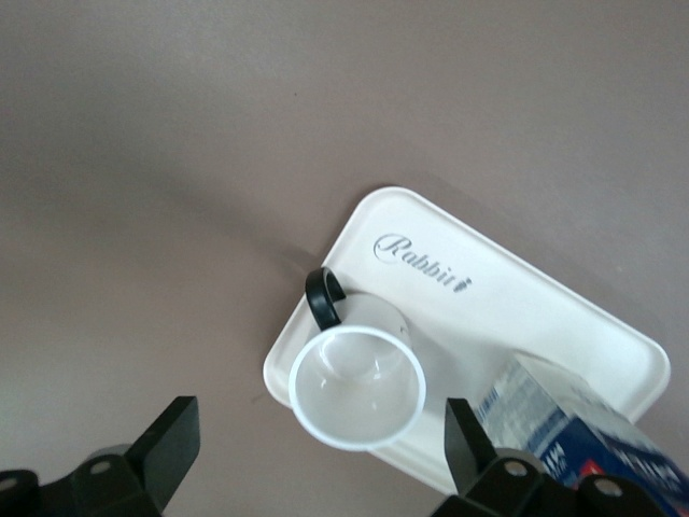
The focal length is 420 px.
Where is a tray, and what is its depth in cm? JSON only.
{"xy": [477, 304], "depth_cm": 35.9}
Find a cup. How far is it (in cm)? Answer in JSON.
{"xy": [357, 381], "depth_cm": 37.3}
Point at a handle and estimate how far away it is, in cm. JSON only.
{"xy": [324, 290], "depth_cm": 29.2}
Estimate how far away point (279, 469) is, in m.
0.41
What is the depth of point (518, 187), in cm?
33.6
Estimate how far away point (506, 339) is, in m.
0.36
